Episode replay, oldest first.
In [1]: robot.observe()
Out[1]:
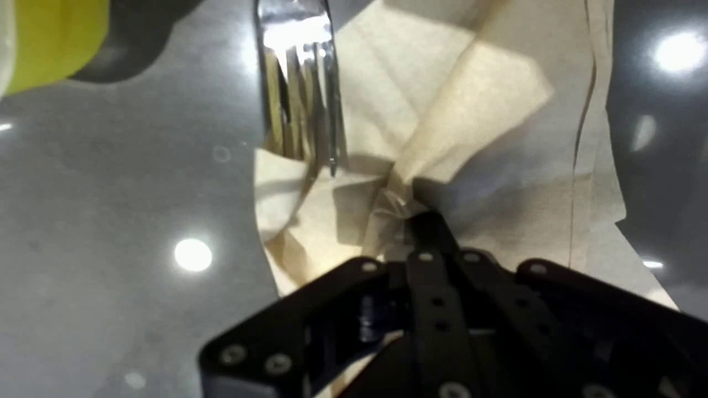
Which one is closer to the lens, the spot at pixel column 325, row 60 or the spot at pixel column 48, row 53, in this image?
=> The spot at pixel column 48, row 53
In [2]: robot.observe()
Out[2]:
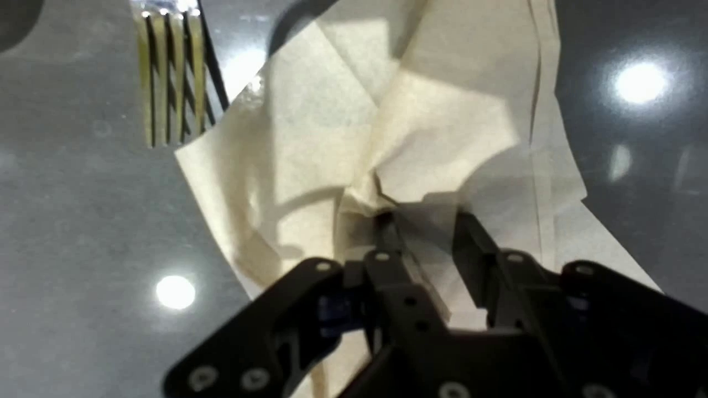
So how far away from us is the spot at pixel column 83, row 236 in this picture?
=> 7.2 in
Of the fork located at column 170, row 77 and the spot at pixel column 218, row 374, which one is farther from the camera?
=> The fork located at column 170, row 77
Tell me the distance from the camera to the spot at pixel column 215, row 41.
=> 6.0 in
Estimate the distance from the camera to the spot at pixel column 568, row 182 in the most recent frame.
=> 6.7 in
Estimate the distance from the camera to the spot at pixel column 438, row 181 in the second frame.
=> 6.4 in
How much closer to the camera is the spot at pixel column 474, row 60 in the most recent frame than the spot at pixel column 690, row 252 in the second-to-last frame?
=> 1.0 in
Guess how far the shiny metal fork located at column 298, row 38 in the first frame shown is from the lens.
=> 5.6 in
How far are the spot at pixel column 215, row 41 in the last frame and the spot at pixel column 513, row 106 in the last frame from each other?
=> 4.5 in
